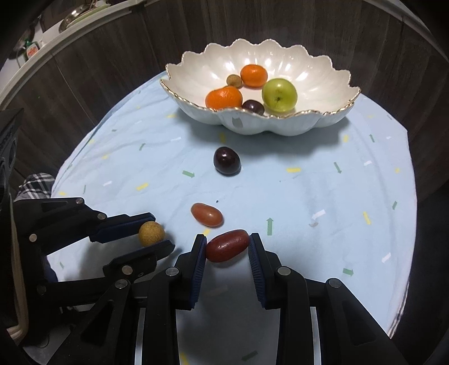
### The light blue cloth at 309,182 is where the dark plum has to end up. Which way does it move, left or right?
right

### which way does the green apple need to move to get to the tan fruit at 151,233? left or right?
left

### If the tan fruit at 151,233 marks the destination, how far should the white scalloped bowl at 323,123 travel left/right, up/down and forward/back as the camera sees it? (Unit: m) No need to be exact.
0.16 metres left / 0.11 metres down / 0.03 metres back

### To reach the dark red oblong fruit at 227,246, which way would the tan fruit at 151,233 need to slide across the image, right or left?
right

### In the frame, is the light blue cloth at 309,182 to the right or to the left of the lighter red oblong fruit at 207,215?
right

